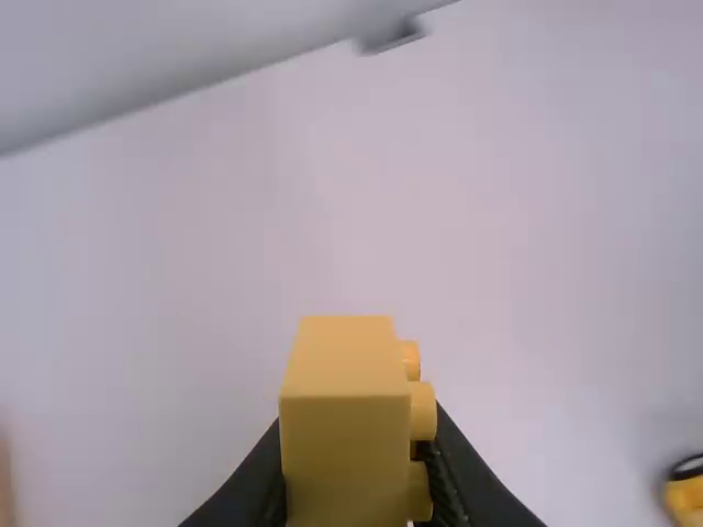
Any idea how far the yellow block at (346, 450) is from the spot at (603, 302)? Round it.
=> ~26 cm
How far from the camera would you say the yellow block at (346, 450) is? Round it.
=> ~7 cm
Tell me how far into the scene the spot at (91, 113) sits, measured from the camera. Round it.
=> ~37 cm
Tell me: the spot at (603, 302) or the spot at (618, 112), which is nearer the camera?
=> the spot at (603, 302)
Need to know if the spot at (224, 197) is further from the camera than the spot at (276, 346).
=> yep
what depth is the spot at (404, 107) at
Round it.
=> ~35 cm
